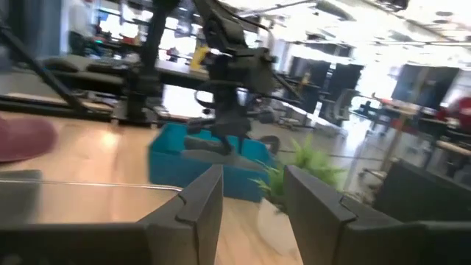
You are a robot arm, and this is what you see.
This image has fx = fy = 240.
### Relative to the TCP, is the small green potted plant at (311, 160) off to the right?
Yes

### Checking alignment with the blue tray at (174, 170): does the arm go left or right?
Left

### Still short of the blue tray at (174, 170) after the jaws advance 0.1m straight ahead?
Yes

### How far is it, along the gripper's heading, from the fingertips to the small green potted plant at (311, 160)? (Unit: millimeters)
About 203mm

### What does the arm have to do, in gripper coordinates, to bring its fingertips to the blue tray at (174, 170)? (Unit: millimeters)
Left by 121mm, down by 163mm and forward by 294mm

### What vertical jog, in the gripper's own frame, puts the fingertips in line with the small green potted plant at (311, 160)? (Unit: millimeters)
Down by 97mm

